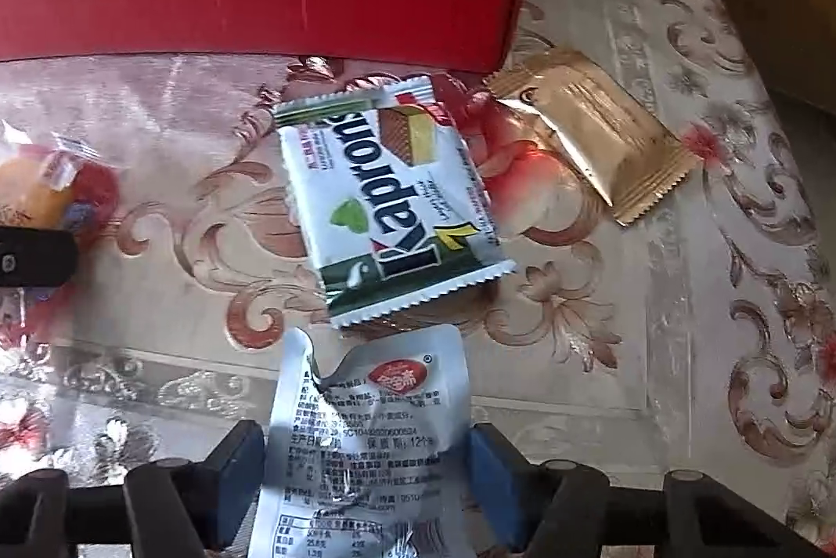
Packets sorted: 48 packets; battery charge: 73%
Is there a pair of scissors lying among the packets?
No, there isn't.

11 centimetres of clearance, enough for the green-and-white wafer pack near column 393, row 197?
yes

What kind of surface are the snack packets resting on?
A surface with a floral-patterned cover

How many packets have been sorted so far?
So far, 48 packets have been sorted.

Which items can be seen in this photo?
Kaprons packet, gold packet, silver sachet, red object, colourful wrapped item, black gripper

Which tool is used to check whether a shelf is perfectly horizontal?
A spirit level

